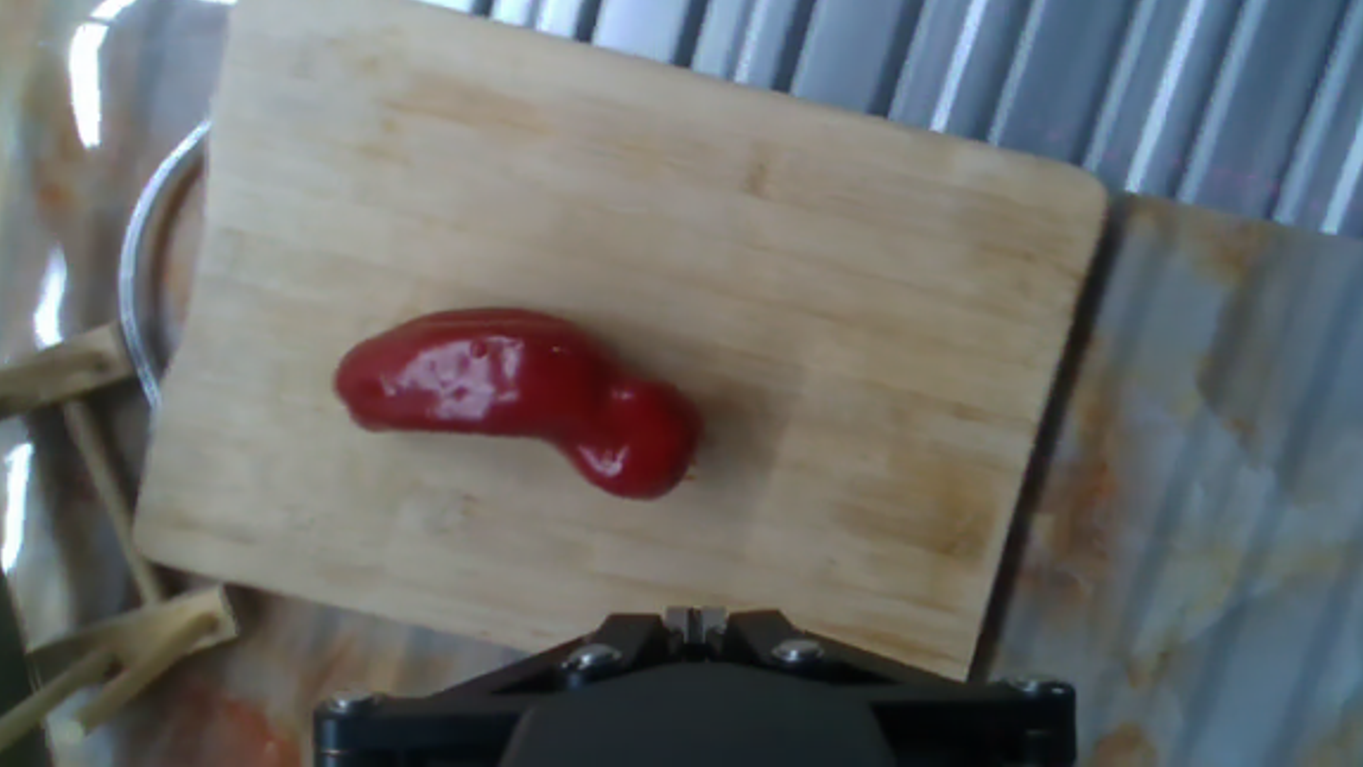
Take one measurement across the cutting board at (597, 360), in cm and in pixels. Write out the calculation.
Physical size ≈ 32.7 cm
Endpoints: (201, 261), (1024, 467)
Apparent size = sqrt((1024 - 201)^2 + (467 - 261)^2) = 848 px
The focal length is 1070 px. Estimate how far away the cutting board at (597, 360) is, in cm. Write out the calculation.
Depth = focal length * physical size / apparent size = 1070 * 32.7 / 848 = 41.3 cm
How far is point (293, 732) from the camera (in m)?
0.453
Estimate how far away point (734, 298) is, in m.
0.411
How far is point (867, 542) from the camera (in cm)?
42.5
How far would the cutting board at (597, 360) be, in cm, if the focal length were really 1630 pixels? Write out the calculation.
Depth = focal length * physical size / apparent size = 1630 * 32.7 / 848 = 62.9 cm
